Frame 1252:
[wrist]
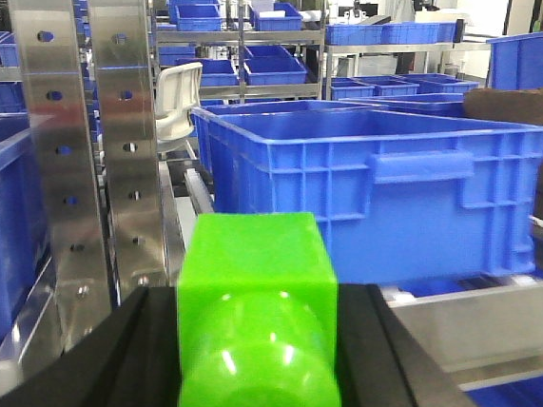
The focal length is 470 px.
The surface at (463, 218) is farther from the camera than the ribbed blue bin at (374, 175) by 69 mm.
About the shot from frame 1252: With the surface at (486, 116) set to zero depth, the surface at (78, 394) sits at -752 mm.
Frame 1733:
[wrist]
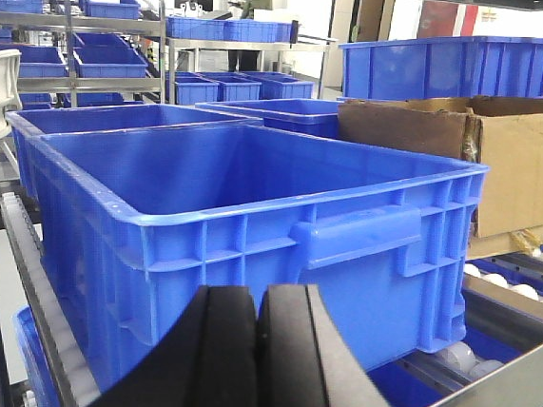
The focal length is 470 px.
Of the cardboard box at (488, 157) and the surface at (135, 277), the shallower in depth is the surface at (135, 277).
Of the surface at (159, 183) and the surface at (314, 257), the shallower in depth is the surface at (314, 257).
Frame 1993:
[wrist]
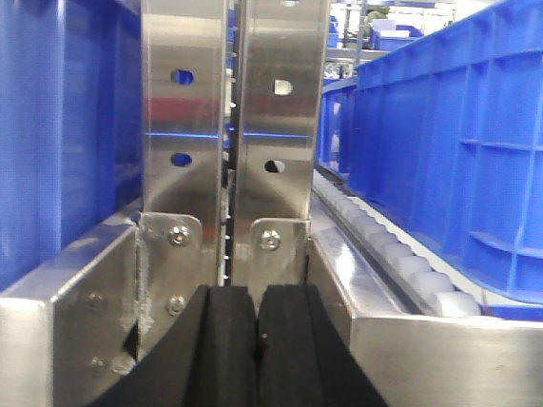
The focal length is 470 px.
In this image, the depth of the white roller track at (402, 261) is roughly 333 mm.
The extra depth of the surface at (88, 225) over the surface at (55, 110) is 64 mm.
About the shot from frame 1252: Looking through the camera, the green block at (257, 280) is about 89 mm away.
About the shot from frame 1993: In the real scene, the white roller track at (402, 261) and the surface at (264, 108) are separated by 158 mm, point to point.
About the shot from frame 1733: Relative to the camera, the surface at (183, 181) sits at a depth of 682 mm.
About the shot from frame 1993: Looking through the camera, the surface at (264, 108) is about 245 mm away.
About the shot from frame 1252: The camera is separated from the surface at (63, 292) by 427 mm.
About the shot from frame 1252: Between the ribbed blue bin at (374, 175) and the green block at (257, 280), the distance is 367 mm.
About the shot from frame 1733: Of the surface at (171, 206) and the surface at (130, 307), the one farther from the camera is the surface at (171, 206).
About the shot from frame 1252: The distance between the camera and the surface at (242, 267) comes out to 92 mm.
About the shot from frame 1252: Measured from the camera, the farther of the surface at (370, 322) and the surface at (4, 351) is the surface at (4, 351).
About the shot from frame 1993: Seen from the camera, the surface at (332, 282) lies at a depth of 254 mm.
